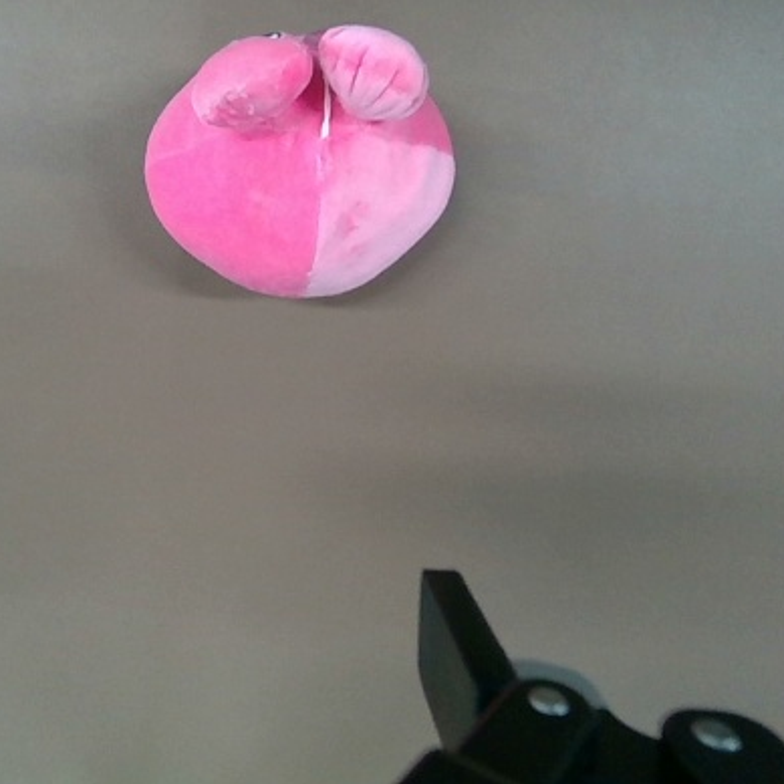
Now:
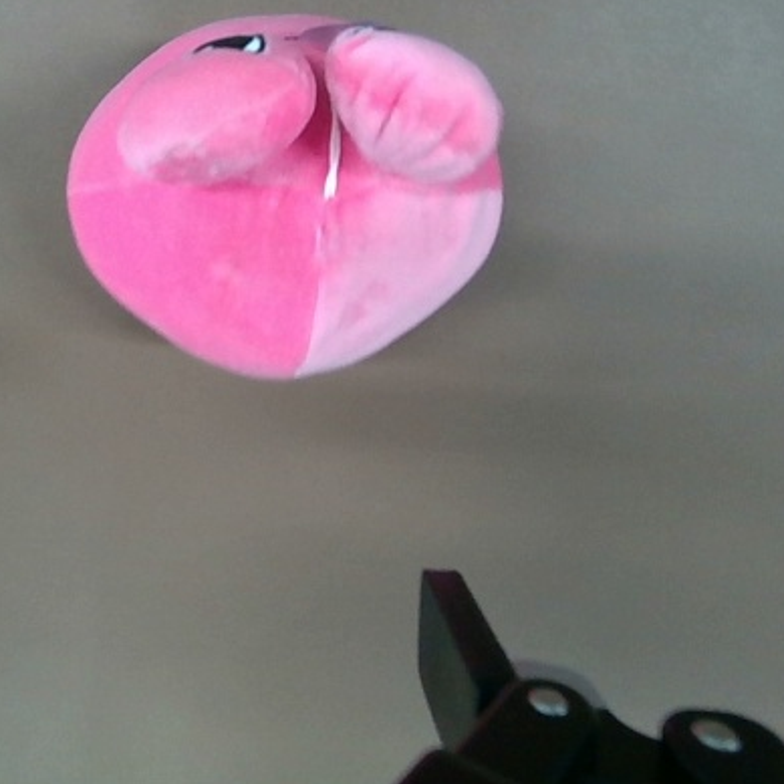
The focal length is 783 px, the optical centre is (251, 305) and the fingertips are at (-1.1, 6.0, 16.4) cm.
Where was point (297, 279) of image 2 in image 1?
[306, 195]
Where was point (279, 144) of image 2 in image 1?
[290, 92]
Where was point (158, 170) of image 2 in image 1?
[217, 111]
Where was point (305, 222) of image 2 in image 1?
[309, 155]
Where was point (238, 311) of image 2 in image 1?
[268, 225]
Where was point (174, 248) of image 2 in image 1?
[223, 184]
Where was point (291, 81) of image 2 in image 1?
[297, 52]
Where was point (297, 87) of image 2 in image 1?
[300, 56]
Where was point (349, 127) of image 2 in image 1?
[334, 87]
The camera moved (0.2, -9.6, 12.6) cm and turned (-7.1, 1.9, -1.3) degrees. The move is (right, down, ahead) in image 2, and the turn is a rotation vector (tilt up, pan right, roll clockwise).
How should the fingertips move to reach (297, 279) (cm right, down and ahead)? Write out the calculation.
Match in image 1: (306, 195)
Lens distortion: small
With the camera's turn undone = (306, 195) rotated by (7.1, -1.9, 1.3) degrees = (285, 95)
Disparity in y = 95 - 279 = -184 px
Pixels from centre = 95 - 305 = -210 px
Depth = (focal length · move down - pixels from centre · move ahead) / disparity = (783 · (-9.6) - (-210) · 12.6) / (-184) = (-7516.8 - (-2646)) / (-184) = -4870.8 / (-184) = 26.5 cm
Right of the camera = (x - centre x) · depth / focal length = (297 - 251) · 26.5 / 783 = 1.6 cm
Down from the camera = (y - centre y) · depth / focal length = (279 - 305) · 26.5 / 783 = -0.9 cm
From the fingertips = (right, down, depth) - fingertips = (1.6, -0.9, 26.5) - (-1.1, 6.0, 16.4) = (2.7, -6.9, 10.1) cm
Between the fingers? no
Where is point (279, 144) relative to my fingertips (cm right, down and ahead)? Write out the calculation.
Match in image 1: (290, 92)
Lens distortion: small
With the camera's turn undone = (290, 92) rotated by (7.1, -1.9, 1.3) degrees = (271, -15)
Disparity in y = -15 - 144 = -159 px
Pixels from centre = -15 - 305 = -320 px
Depth = (focal length · move down - pixels from centre · move ahead) / disparity = (783 · (-9.6) - (-320) · 12.6) / (-159) = (-7516.8 - (-4032)) / (-159) = -3484.8 / (-159) = 21.9 cm
Right of the camera = (x - centre x) · depth / focal length = (279 - 251) · 21.9 / 783 = 0.8 cm
Down from the camera = (y - centre y) · depth / focal length = (144 - 305) · 21.9 / 783 = -4.5 cm
From the fingertips = (right, down, depth) - fingertips = (0.8, -4.5, 21.9) - (-1.1, 6.0, 16.4) = (1.9, -10.5, 5.5) cm
Between the fingers? no
